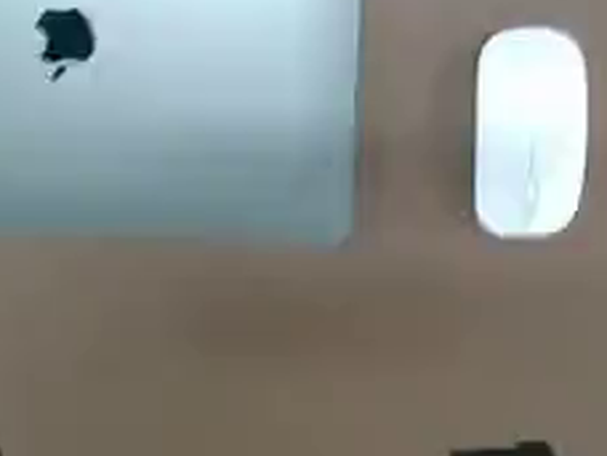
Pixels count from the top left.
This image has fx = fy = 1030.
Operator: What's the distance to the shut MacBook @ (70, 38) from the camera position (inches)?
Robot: ~21.3 inches.
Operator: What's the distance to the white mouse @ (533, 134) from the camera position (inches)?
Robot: ~21.6 inches.
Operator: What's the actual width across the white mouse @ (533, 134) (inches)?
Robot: ~2.4 inches.
